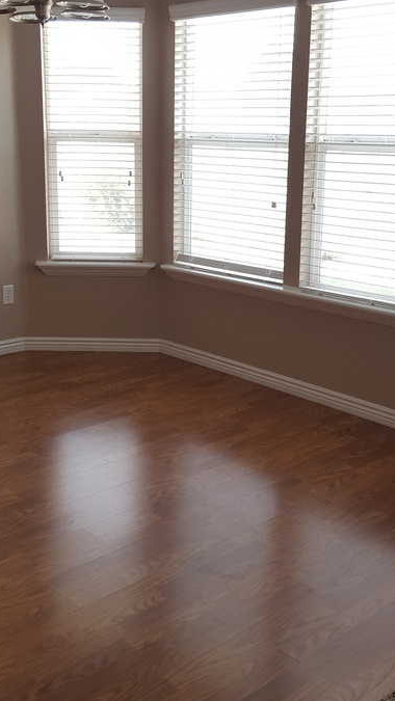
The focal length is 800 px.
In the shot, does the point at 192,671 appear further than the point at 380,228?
No

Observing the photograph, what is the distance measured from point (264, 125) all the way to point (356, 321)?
118cm

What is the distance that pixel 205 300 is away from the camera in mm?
4858

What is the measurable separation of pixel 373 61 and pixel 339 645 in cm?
259

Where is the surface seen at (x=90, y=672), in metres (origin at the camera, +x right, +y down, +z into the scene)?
(-0.29, 0.87, 2.23)

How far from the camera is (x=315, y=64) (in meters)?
3.95

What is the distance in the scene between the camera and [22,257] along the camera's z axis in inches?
199

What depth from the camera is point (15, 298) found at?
5.10 metres

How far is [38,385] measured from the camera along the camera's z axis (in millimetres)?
4522

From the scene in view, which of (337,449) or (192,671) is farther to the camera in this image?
(337,449)

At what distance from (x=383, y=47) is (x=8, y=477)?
255 cm

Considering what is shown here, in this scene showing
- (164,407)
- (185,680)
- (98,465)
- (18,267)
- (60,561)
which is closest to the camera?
(185,680)

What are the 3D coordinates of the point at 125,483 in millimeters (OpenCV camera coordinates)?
(-299, 547, 3358)

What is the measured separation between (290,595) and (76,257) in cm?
299

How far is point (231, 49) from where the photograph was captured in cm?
433

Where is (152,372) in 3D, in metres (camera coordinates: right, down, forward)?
(-0.27, 0.13, 4.79)

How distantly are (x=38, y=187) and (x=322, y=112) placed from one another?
188 centimetres

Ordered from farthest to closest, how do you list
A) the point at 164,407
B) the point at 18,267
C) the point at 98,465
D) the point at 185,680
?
the point at 18,267 > the point at 164,407 > the point at 98,465 > the point at 185,680

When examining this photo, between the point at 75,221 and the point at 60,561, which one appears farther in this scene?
the point at 75,221

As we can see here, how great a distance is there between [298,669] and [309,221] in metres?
2.46

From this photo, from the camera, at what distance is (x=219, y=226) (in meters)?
4.65

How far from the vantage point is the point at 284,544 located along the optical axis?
292 centimetres

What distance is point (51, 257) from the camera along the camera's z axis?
505 centimetres
